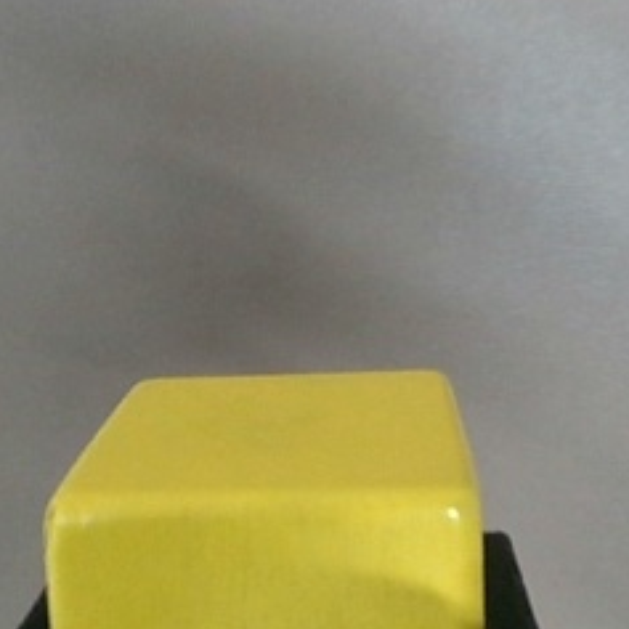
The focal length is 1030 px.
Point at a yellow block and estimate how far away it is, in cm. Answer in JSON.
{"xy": [266, 537], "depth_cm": 11.6}
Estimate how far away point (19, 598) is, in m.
0.30
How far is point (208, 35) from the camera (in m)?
0.28
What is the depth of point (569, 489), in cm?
29.4
